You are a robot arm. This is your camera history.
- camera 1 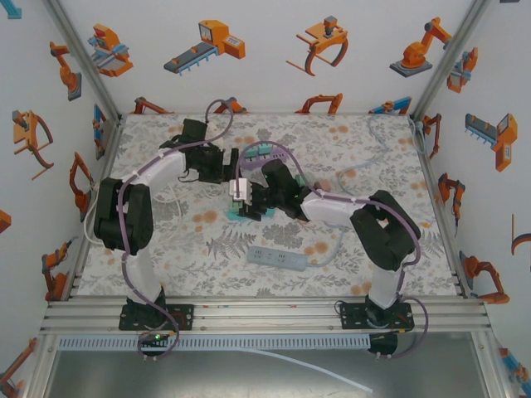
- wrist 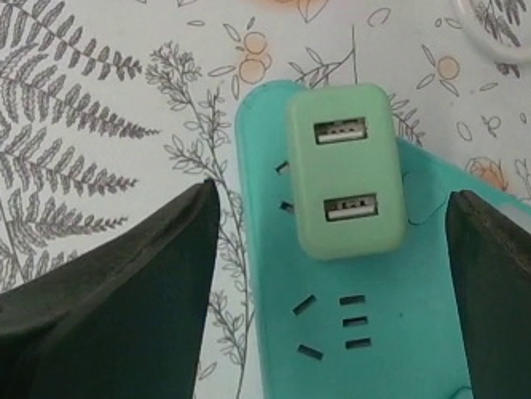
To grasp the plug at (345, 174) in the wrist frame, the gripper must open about 2.6cm.
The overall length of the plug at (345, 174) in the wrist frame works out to 4.0cm.
